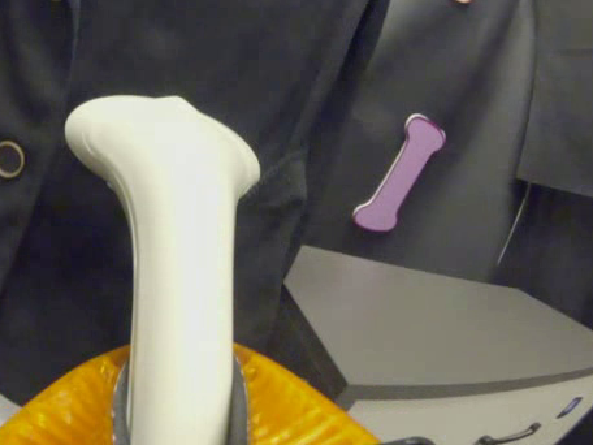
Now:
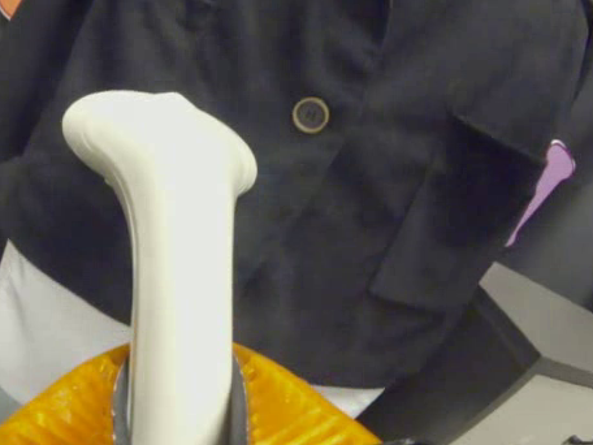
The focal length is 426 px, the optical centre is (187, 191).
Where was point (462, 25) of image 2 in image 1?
[179, 21]
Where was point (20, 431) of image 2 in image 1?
on the gripper
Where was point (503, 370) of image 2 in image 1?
hidden
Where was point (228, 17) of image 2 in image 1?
out of view
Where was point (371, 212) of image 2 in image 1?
[95, 253]
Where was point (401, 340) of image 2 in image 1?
hidden
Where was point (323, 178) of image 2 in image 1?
[28, 226]
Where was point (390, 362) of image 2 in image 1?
hidden
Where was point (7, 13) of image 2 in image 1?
out of view
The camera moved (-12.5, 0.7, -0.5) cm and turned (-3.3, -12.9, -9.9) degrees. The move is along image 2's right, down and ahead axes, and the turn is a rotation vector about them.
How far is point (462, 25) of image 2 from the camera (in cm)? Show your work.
Match in image 1: (179, 21)
Lens distortion: too large to triangulate
Estimated depth ~ 23.5 cm
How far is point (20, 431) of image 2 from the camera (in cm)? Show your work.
Match in image 1: it moves with the camera, so can't triangulate
Estimated depth ~ 8.2 cm
